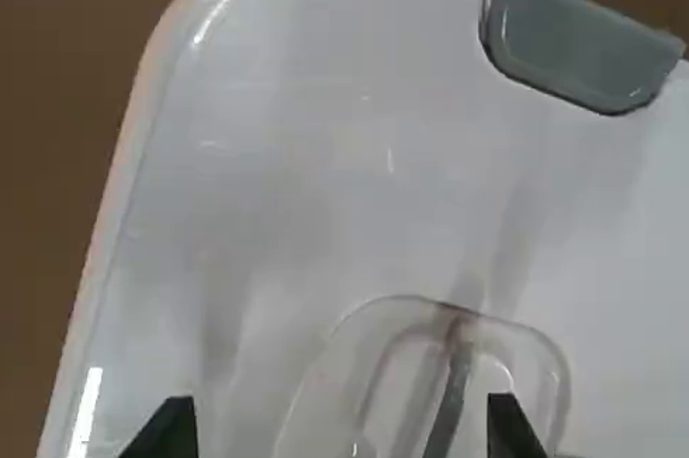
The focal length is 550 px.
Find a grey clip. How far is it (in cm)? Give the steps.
Location: (563, 44)
Endpoints: (485, 11), (661, 86)
Span in pixels = √((661 - 485)² + (86 - 11)²) = 191 px
Real span ≈ 6.2 cm
Distance from the camera = focal length × real span / span in pixels = 550 × 6.2 / 191 = 17.9 cm
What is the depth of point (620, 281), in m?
0.18
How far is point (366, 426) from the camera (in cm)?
18.1
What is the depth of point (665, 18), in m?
0.33
